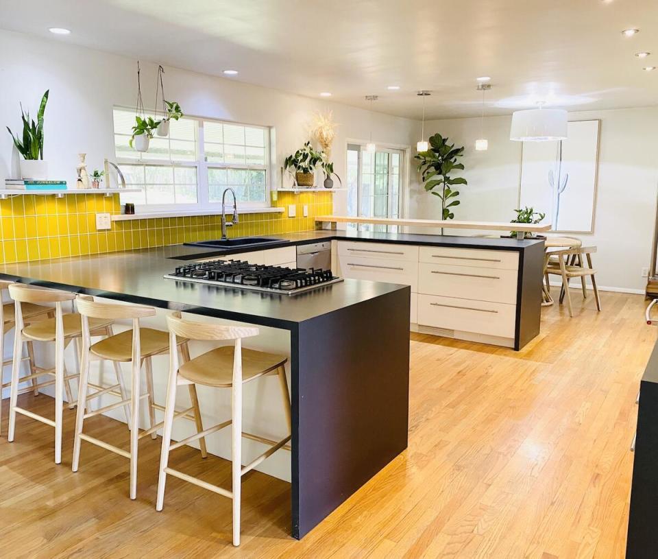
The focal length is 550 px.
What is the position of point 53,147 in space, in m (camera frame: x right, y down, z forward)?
(-1.91, -0.92, 3.82)

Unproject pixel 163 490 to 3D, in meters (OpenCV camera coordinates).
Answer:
(-0.69, 0.88, 2.30)

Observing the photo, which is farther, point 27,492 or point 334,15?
point 334,15

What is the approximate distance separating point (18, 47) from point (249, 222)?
2.43 metres

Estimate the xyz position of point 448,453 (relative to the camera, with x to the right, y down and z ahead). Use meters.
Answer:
(0.62, 0.90, 2.86)

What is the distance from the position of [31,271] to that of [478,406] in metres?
2.85

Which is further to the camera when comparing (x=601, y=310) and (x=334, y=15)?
(x=601, y=310)

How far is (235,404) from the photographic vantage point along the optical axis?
2100 millimetres

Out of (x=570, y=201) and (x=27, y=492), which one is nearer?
(x=27, y=492)

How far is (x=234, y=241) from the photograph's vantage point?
4.99m

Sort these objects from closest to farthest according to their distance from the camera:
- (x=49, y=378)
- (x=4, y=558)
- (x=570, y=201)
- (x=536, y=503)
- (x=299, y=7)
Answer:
(x=4, y=558)
(x=536, y=503)
(x=299, y=7)
(x=49, y=378)
(x=570, y=201)

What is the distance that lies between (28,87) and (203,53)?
1.21 metres

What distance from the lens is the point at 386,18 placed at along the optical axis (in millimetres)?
3256

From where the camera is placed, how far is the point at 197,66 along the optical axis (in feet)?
14.8

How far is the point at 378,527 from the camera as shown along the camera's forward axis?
2242 mm

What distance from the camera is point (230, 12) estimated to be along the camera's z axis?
3.13 meters

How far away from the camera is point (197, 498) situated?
2.44 m

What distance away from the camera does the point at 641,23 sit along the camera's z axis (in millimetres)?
3387

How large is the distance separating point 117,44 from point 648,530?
4039 millimetres

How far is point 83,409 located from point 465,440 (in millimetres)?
1967

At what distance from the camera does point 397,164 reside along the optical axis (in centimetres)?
821

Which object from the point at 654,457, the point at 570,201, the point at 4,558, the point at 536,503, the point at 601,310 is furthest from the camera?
the point at 570,201

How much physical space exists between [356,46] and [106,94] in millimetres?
1890
